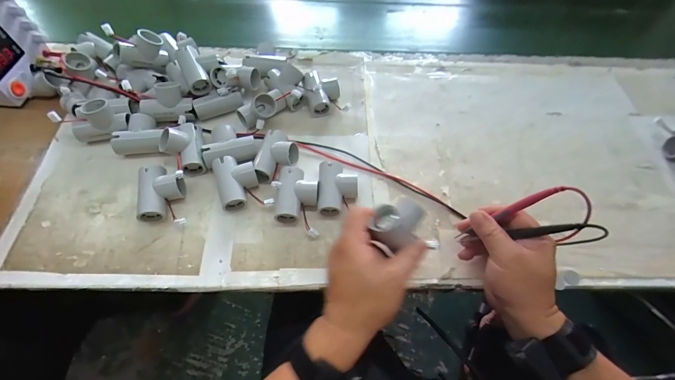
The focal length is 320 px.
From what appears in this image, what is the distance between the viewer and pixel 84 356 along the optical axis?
3.271ft

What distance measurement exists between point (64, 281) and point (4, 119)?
0.304 m

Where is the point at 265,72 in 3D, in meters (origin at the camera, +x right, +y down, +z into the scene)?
(-0.122, -0.199, 0.540)

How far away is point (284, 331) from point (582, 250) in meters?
0.429

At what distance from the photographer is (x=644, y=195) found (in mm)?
470

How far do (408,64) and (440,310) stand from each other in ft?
2.732

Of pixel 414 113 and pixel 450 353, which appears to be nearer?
pixel 414 113

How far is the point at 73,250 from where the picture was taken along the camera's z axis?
40.7 centimetres

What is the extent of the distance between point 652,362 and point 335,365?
1299 millimetres

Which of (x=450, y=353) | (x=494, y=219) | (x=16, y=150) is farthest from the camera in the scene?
(x=450, y=353)

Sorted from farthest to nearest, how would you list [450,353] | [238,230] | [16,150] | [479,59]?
[450,353] > [479,59] > [16,150] > [238,230]

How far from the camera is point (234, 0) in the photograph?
1.351 m

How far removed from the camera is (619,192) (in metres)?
0.472

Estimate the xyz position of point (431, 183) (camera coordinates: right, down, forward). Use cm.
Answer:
(14.1, -0.9, 47.5)

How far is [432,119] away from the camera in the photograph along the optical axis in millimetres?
538

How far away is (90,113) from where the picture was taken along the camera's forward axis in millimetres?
456

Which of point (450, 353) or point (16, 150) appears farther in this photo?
point (450, 353)

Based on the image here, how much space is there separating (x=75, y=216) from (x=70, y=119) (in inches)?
7.01

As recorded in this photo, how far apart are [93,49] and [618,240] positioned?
2.846 ft

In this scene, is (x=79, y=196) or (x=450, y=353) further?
(x=450, y=353)

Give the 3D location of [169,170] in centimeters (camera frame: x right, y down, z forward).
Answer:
(-24.9, -2.9, 47.1)

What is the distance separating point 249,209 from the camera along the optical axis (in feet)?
1.447

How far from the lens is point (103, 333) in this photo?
3.370 feet
